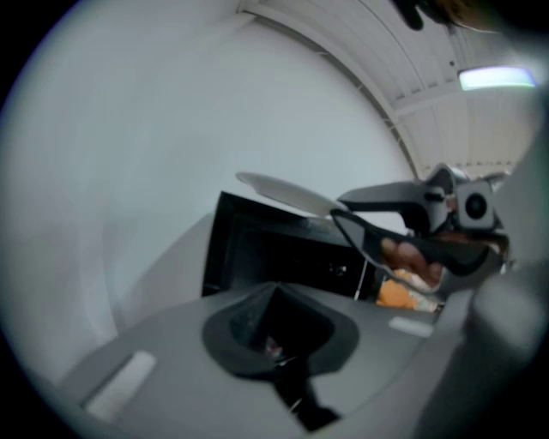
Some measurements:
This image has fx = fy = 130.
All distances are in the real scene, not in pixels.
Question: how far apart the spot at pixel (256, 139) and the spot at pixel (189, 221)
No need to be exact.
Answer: 41 cm

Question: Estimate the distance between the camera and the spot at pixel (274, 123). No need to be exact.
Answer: 51 cm

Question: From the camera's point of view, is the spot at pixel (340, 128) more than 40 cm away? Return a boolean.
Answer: true

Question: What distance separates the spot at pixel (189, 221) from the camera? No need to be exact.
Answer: 39 cm

